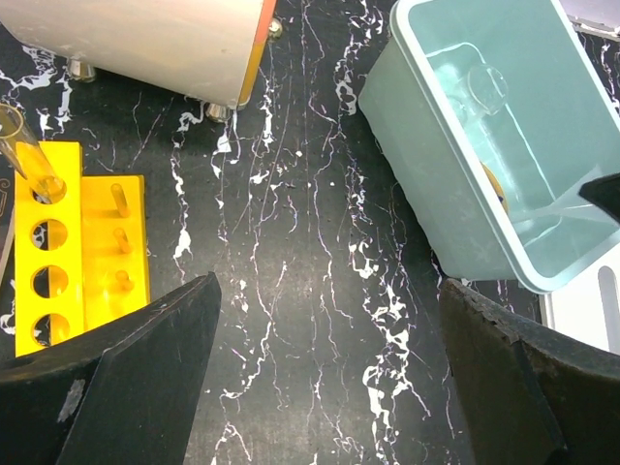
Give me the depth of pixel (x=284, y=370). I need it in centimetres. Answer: 40.8 cm
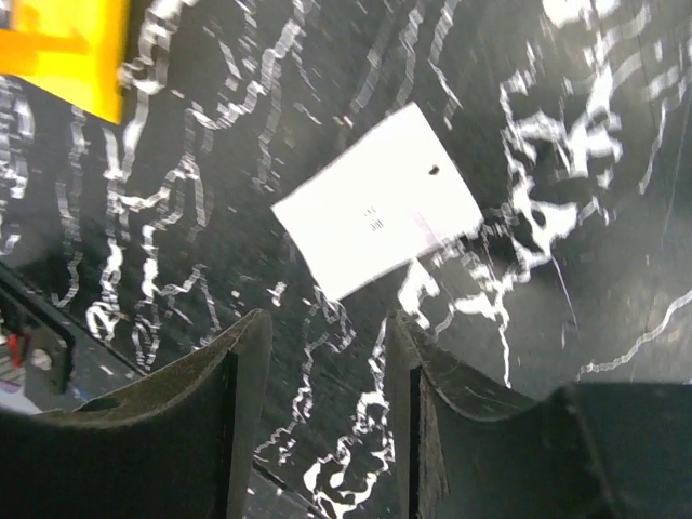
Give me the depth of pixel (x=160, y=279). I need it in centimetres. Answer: 31.4 cm
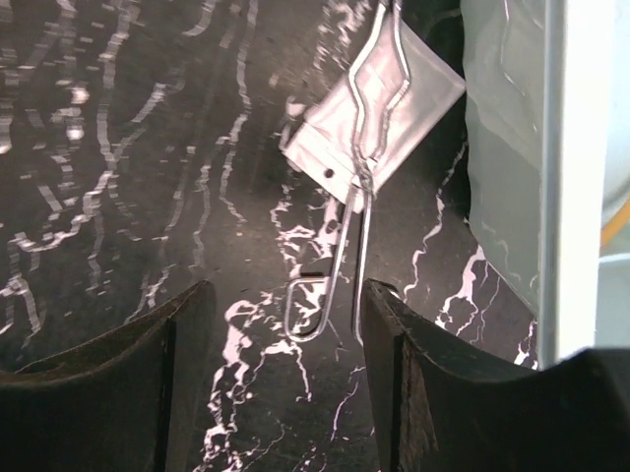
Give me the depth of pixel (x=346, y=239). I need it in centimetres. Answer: 27.1 cm
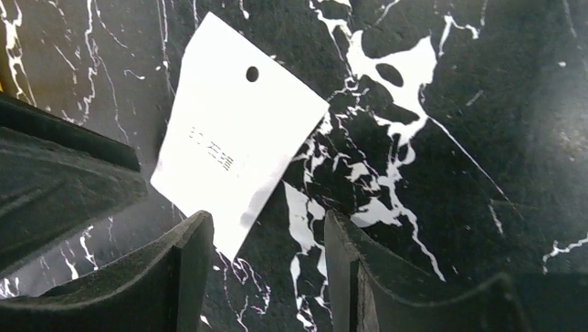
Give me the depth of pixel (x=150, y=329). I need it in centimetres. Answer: 7.8 cm
